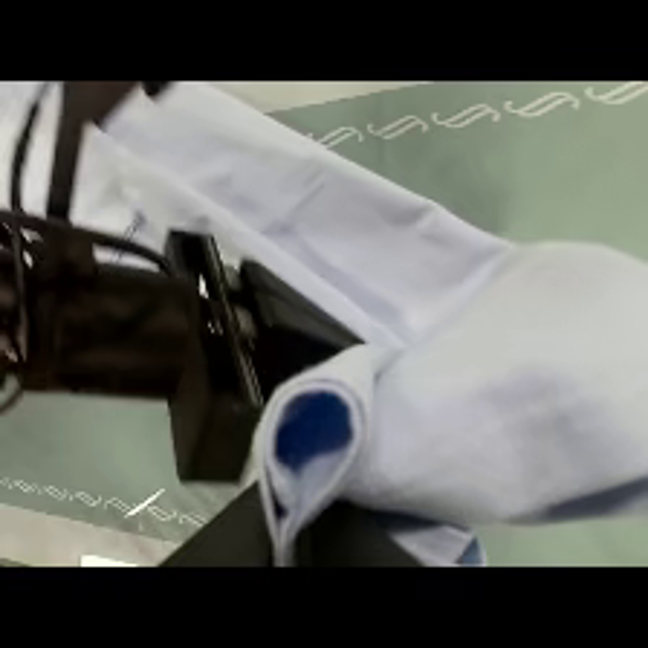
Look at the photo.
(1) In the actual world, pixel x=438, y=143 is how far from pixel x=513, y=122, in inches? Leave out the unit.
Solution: 1.4
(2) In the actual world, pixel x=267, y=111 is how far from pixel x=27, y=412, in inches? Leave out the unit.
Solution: 12.1
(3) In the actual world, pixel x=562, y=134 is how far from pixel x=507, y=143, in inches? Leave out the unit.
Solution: 1.0
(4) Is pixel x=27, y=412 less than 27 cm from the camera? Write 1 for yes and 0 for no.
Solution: 0
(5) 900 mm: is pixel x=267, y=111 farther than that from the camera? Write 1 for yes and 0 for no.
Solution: 0
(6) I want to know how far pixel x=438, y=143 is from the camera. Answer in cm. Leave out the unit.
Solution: 33.7
